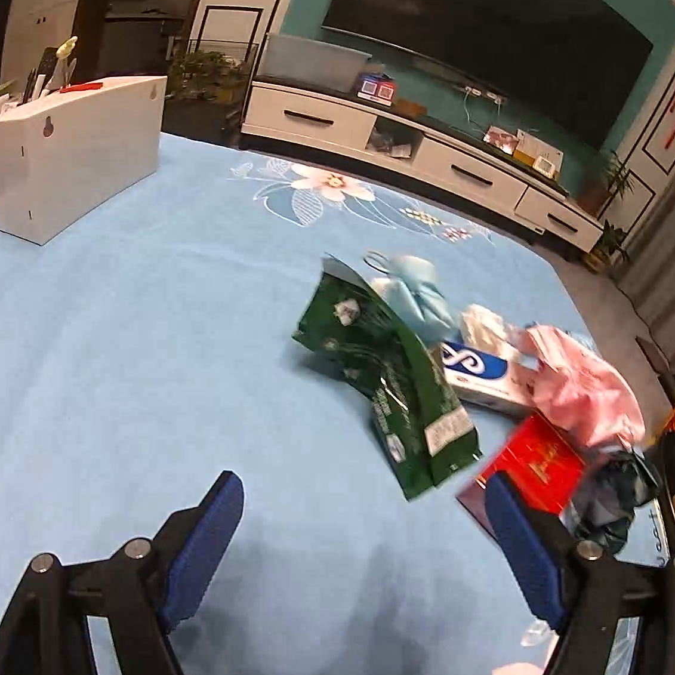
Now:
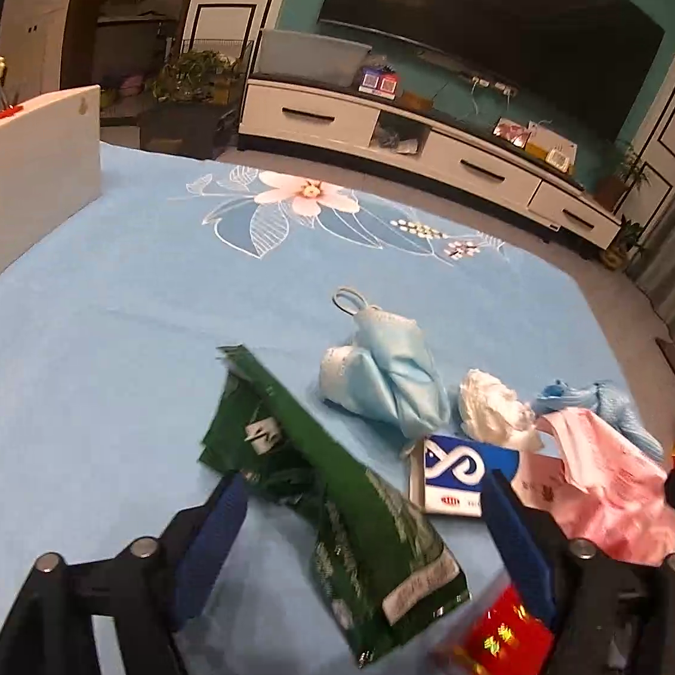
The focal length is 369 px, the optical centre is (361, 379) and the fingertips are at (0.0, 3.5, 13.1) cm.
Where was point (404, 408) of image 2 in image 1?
[429, 314]
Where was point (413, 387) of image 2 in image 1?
[435, 301]
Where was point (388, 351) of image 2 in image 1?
[417, 279]
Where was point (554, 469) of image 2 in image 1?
[534, 377]
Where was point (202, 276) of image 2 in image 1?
[261, 235]
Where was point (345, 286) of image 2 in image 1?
[373, 250]
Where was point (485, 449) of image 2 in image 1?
[482, 355]
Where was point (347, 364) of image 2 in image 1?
[388, 289]
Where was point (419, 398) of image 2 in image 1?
[439, 308]
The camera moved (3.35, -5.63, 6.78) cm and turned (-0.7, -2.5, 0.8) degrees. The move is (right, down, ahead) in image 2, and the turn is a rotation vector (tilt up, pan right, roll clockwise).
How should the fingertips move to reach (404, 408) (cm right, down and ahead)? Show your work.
Same point in image 1: (429, 314)
Lens distortion: small
Corrected for the turn = (429, 314) rotated by (0.7, 2.5, -0.8) degrees = (445, 308)
Disparity in y = 308 - 408 = -100 px
Pixels from centre = 308 - 379 = -71 px
Depth = (focal length · move down - pixels from centre · move ahead) / disparity = (369 · (-5.63) - (-71) · 6.78) / (-100) = (-2077.47 - (-481.38)) / (-100) = -1596.09 / (-100) = 16.0 cm
Right of the camera = (x - centre x) · depth / focal length = (404 - 361) · 16.0 / 369 = 1.9 cm
Down from the camera = (y - centre y) · depth / focal length = (408 - 379) · 16.0 / 369 = 1.3 cm
From the fingertips = (right, down, depth) - fingertips = (1.9, 1.3, 16.0) - (0.0, 3.5, 13.1) = (1.9, -2.2, 2.9) cm
Would the fingertips close on that exact spot? no
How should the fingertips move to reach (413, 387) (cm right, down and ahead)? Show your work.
Same point in image 1: (435, 301)
Lens distortion: small
Corrected for the turn = (435, 301) rotated by (0.7, 2.5, -0.8) degrees = (451, 294)
Disparity in y = 294 - 387 = -93 px
Pixels from centre = 294 - 379 = -85 px
Depth = (focal length · move down - pixels from centre · move ahead) / disparity = (369 · (-5.63) - (-85) · 6.78) / (-93) = (-2077.47 - (-576.3)) / (-93) = -1501.17 / (-93) = 16.1 cm
Right of the camera = (x - centre x) · depth / focal length = (413 - 361) · 16.1 / 369 = 2.3 cm
Down from the camera = (y - centre y) · depth / focal length = (387 - 379) · 16.1 / 369 = 0.3 cm
From the fingertips = (right, down, depth) - fingertips = (2.3, 0.3, 16.1) - (0.0, 3.5, 13.1) = (2.3, -3.2, 3.0) cm
Would the fingertips close on that exact spot? no
